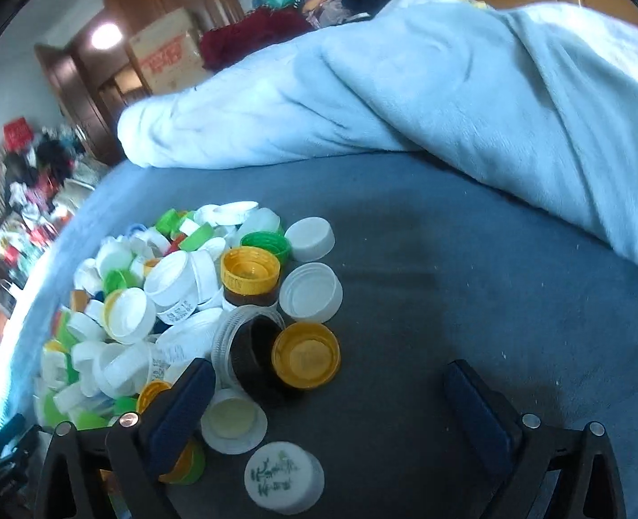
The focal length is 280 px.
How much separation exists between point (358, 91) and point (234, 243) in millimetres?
149

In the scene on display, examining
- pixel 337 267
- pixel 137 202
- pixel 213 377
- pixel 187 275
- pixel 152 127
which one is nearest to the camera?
pixel 213 377

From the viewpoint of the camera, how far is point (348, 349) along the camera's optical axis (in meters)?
0.119

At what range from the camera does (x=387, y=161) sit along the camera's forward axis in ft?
0.722

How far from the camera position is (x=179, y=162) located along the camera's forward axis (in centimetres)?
42.5

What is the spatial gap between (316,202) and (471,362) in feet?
0.523

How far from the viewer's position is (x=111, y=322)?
115 millimetres

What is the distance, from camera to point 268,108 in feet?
1.029

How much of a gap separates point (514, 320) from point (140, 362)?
0.581 ft

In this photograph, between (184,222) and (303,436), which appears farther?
(184,222)

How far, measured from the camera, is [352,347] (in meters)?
0.118

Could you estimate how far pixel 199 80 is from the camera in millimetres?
1195

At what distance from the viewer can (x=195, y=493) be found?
83mm

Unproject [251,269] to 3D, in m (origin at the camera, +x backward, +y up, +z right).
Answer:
(-0.134, -0.005, -0.034)

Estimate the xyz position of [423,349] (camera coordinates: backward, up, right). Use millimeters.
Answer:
(-107, -38, 44)

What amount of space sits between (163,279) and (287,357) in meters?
0.079

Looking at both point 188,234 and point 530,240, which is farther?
point 188,234

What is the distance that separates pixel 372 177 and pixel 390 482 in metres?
0.202

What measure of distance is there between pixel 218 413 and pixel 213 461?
0.095 feet

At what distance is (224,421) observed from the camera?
9.4cm

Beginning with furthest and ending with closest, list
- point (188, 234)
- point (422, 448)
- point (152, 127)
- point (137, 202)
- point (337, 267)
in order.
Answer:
point (152, 127) → point (137, 202) → point (188, 234) → point (337, 267) → point (422, 448)

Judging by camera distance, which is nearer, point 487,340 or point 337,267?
point 487,340

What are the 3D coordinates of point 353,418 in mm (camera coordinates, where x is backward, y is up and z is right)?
(-95, -63, 13)
